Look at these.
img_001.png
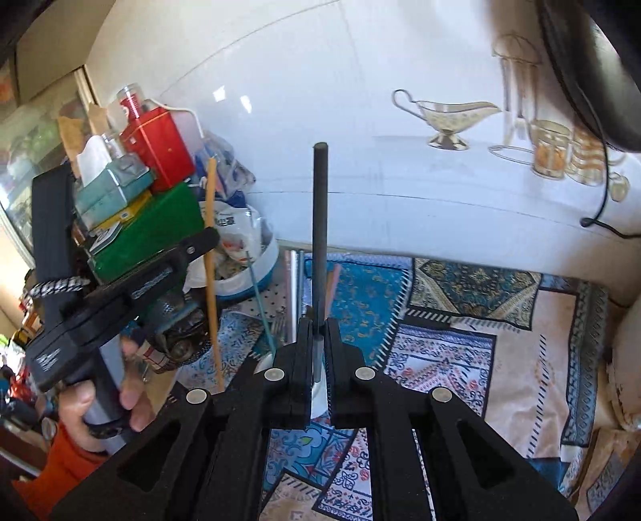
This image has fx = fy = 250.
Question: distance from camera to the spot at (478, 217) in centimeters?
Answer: I'd say 29.2 centimetres.

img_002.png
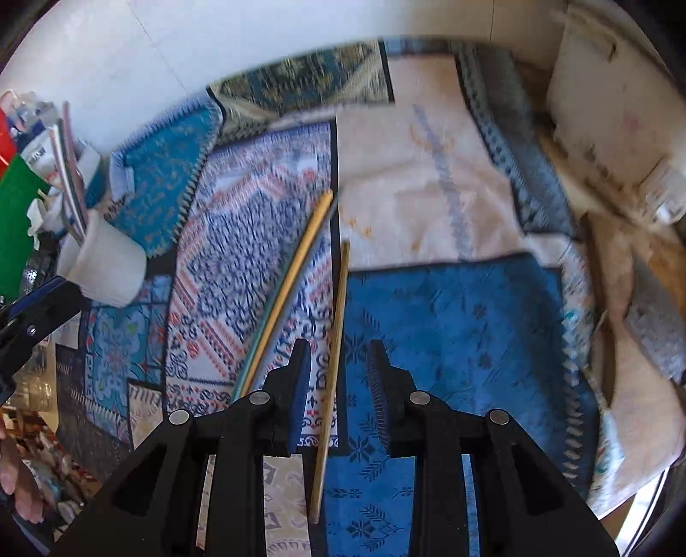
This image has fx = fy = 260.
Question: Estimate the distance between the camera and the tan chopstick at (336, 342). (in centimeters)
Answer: 18.4 centimetres from the camera.

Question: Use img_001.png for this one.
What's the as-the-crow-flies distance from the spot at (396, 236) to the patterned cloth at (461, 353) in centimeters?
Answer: About 21.8 centimetres apart.

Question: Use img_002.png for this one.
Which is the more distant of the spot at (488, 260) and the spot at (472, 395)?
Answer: Looks like the spot at (488, 260).

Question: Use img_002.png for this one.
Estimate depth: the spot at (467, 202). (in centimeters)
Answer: It's roughly 19.9 centimetres from the lens.

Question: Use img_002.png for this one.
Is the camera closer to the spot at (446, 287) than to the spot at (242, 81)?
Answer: yes

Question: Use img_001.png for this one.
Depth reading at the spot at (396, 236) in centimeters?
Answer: 39.5 centimetres from the camera.

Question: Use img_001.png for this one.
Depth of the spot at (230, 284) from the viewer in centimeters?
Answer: Depth: 42.1 centimetres.

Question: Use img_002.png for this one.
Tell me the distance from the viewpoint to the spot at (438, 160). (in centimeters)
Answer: Its depth is about 21.9 centimetres.

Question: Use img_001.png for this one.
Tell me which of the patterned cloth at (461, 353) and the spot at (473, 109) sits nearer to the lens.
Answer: The spot at (473, 109), it seems.

